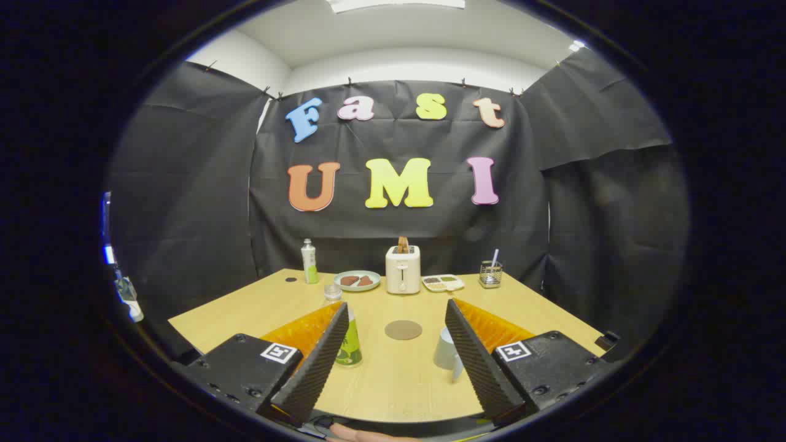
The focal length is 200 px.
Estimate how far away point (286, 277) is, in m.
0.777
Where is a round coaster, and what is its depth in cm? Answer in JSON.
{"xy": [403, 329], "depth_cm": 41.1}
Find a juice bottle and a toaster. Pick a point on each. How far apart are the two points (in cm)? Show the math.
Juice bottle: at (350, 345), depth ≈ 26.5 cm
Toaster: at (403, 269), depth ≈ 64.3 cm
Gap across the image ≈ 11.4 cm
Depth gap = 64.3 - 26.5 = 37.8 cm
Total distance = √(gap across the image² + depth gap²) = √(11.4² + 37.8²) = 39.5 cm
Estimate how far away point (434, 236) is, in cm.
95.4
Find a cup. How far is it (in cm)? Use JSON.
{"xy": [447, 351], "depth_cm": 25.6}
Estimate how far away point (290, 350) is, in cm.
6.5
